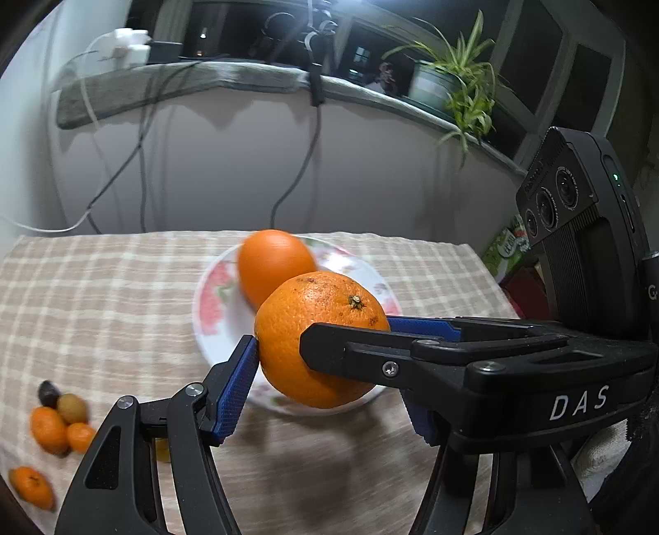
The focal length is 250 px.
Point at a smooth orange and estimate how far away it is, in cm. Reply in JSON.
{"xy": [274, 264], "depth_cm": 18.5}
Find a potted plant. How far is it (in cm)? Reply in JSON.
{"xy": [453, 87], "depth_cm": 36.7}
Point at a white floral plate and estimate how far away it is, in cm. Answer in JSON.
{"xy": [214, 305], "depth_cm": 19.1}
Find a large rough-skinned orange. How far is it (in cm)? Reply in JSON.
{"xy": [307, 304], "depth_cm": 11.2}
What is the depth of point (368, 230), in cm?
57.0
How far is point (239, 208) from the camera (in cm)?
44.3
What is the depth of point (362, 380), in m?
0.077
